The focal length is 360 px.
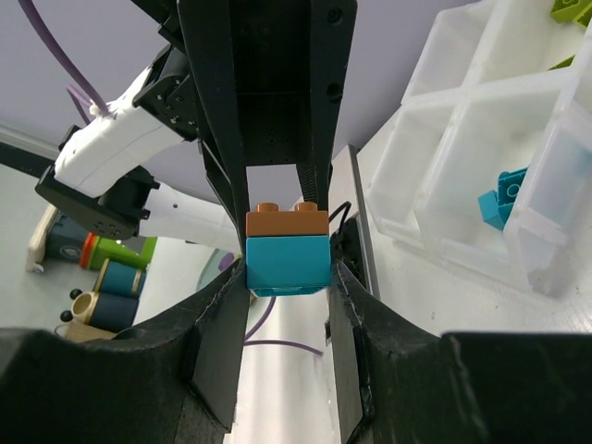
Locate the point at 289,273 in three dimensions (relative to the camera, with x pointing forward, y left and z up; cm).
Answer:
(13.2, 0.5, -1.9)

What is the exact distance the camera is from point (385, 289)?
0.532 metres

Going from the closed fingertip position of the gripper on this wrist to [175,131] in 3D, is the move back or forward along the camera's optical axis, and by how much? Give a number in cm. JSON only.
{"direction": "forward", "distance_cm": 17.2}

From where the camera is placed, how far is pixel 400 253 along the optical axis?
0.531m

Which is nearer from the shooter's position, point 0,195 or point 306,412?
point 306,412

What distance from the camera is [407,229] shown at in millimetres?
465

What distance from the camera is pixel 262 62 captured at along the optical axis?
0.172 metres

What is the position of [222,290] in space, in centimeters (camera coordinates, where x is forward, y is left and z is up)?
(10.5, 2.3, -2.0)

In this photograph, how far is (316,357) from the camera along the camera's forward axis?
0.631m

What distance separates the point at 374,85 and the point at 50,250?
8.161ft

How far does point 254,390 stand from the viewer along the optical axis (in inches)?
31.22

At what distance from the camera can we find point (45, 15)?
57.3cm

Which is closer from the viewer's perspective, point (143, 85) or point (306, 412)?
point (143, 85)

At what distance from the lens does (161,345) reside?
6.0 cm

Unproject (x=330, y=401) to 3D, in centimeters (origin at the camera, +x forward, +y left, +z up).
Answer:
(55.7, -4.3, -28.0)

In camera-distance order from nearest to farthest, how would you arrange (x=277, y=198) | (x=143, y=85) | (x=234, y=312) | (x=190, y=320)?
1. (x=190, y=320)
2. (x=234, y=312)
3. (x=143, y=85)
4. (x=277, y=198)

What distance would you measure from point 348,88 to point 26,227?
259.0 cm

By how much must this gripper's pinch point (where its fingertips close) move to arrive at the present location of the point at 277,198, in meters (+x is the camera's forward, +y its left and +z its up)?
(0.778, 0.061, 0.074)

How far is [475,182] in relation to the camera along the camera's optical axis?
0.417 meters

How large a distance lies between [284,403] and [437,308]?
0.387 metres

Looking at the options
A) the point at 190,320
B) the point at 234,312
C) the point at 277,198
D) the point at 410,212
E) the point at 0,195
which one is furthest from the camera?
the point at 0,195

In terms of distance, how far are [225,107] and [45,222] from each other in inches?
103.81

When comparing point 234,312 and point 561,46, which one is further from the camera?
point 561,46

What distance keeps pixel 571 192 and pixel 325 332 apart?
0.427m

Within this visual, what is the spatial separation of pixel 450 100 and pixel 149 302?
235.3 centimetres

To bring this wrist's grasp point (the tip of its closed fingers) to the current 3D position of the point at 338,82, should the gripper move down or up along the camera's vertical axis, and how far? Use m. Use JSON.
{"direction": "up", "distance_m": 0.083}

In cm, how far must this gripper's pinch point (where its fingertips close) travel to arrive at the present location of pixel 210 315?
6.4
